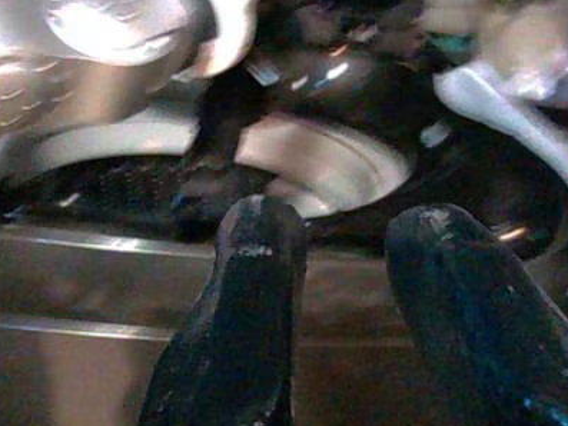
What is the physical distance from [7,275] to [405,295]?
11.82 inches

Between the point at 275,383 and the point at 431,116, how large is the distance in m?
0.541

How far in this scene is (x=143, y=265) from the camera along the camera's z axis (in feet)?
1.072

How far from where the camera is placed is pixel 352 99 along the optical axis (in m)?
0.678

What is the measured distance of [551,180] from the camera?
406 mm

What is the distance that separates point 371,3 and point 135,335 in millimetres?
471

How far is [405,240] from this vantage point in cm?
9.5

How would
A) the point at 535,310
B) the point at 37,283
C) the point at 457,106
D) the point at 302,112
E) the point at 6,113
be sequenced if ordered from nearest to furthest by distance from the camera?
the point at 535,310
the point at 6,113
the point at 37,283
the point at 457,106
the point at 302,112

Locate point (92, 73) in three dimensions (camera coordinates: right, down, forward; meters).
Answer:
(-0.084, -0.061, 0.252)

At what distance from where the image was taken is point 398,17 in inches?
25.93

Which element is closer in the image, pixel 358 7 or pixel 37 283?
pixel 37 283

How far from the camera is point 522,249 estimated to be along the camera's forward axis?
382 millimetres

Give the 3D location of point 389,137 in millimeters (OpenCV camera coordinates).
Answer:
(117, -84, 635)

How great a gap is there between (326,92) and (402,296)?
612mm

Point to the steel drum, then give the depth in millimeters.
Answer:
(278,157), 811 millimeters

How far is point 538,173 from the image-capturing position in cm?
41.7

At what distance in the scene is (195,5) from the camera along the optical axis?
0.297m

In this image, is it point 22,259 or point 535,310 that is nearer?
point 535,310
